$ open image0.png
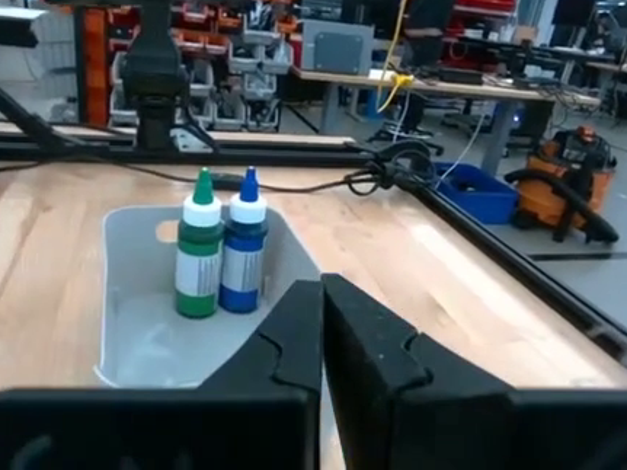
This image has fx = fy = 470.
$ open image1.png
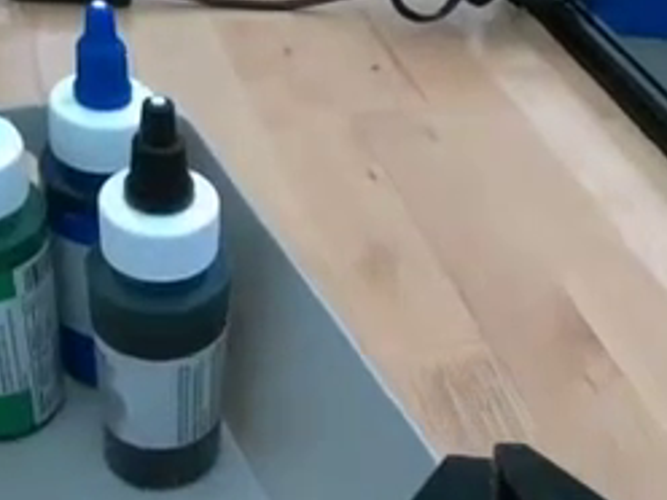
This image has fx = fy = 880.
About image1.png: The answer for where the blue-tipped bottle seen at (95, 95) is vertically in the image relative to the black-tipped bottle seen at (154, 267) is up.
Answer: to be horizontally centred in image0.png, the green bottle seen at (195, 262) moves right.
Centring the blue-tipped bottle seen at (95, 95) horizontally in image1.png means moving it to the right.
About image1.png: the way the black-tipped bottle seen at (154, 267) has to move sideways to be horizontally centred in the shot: right.
